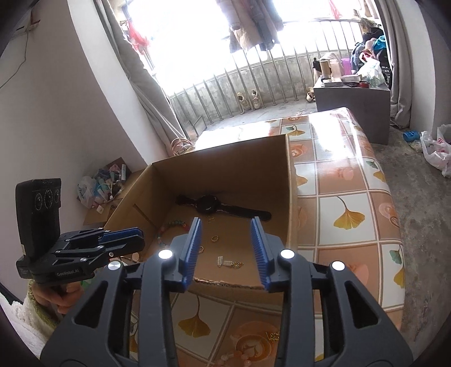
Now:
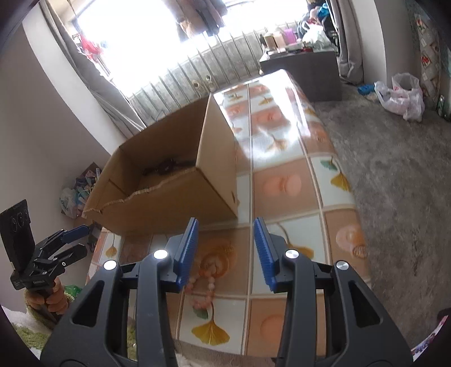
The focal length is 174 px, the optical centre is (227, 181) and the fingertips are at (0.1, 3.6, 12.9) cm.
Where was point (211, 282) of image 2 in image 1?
[246, 365]
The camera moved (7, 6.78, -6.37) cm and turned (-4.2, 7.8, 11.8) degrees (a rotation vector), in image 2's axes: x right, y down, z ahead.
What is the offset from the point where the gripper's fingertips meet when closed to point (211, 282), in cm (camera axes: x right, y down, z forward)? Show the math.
In image 1: (246, 365)
Lens distortion: too large to triangulate
Estimated depth ≈ 20.3 cm
Right of the camera ≈ -2.2 cm
Down from the camera ≈ 13.5 cm
Offset = (right, down, depth) - fingertips = (-2.2, 13.5, 20.3) - (0.1, 3.6, 12.9) = (-2.3, 9.9, 7.4) cm
If I closed now, would that point be between the fingertips? no
